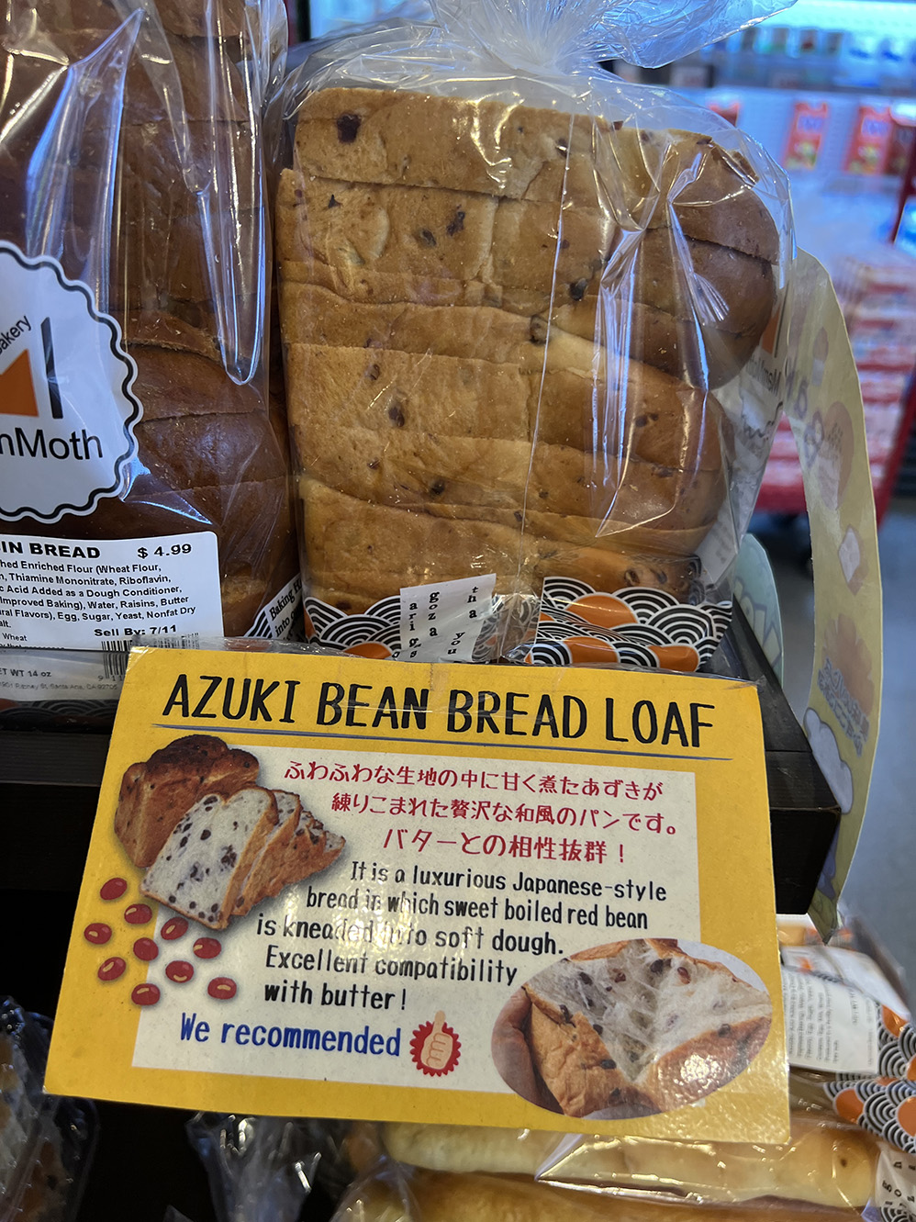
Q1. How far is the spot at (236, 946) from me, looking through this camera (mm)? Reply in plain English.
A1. Somewhere near 320mm.

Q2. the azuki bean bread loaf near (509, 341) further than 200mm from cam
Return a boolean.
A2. True

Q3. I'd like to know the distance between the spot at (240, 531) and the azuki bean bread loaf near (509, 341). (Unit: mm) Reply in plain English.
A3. It's about 113mm.

